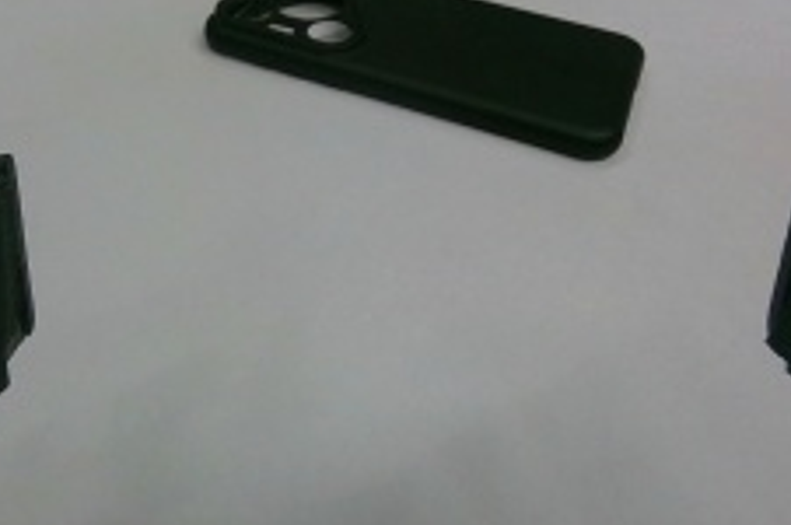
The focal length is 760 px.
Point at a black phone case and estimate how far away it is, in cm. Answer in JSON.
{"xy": [526, 75], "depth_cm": 28.2}
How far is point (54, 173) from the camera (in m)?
0.25
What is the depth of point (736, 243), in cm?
23.3
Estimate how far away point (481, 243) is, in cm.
23.0
